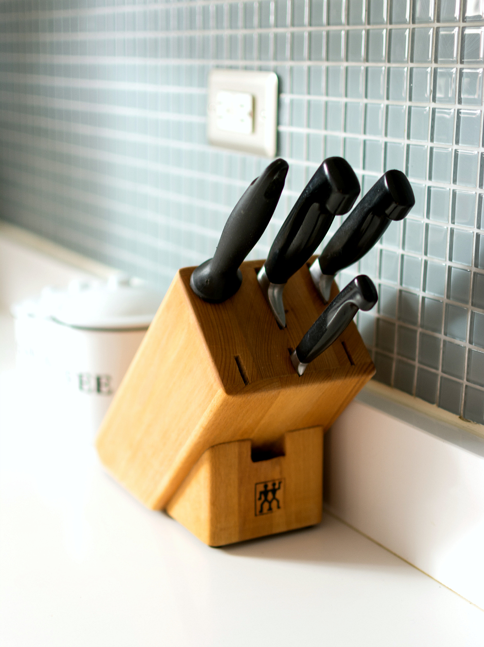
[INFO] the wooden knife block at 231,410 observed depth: 0.997 m
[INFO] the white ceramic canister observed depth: 1.226 m
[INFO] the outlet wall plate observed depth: 1.244 m
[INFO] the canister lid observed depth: 1.244 m
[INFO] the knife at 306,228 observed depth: 0.958 m
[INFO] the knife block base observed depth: 1.061 m
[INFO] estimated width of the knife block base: 0.096 m
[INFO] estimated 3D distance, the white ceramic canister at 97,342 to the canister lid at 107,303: 0.048 m
